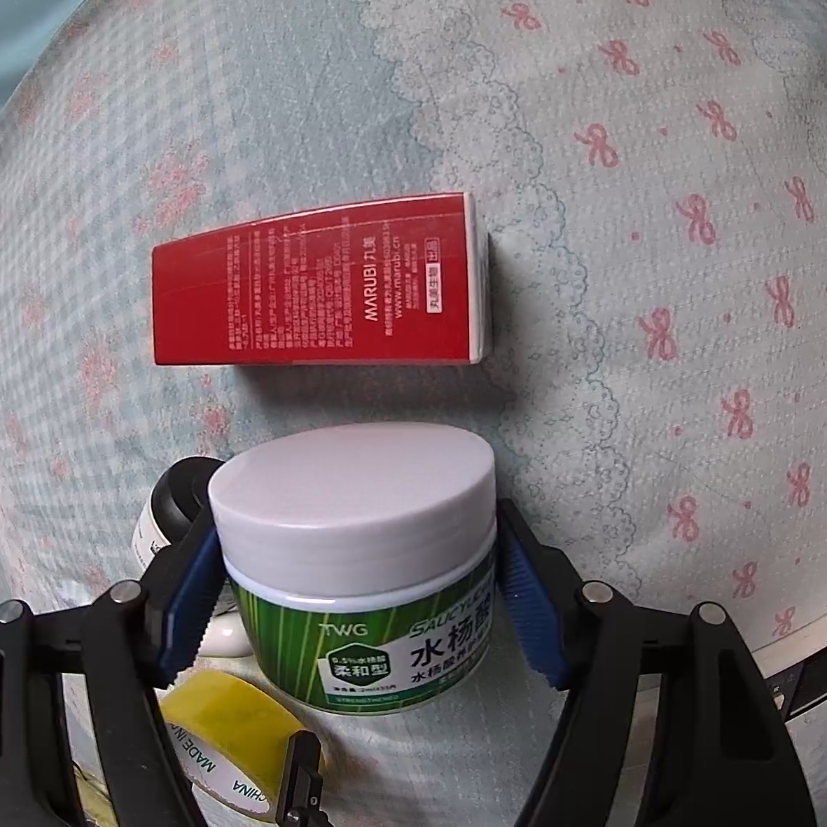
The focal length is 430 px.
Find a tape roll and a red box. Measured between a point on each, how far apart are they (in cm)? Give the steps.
Tape roll: at (230, 733), depth ≈ 14.6 cm
Red box: at (370, 281), depth ≈ 10.2 cm
Offset across the image ≈ 19.4 cm
Depth offset = 14.6 - 10.2 = 4.4 cm
Distance = sqrt(offset across the image^2 + depth offset^2) = sqrt(19.4^2 + 4.4^2) = 19.9 cm
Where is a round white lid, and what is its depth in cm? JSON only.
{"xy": [366, 509], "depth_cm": 7.6}
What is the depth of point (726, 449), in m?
0.10
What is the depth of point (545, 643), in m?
0.07
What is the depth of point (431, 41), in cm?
11.7
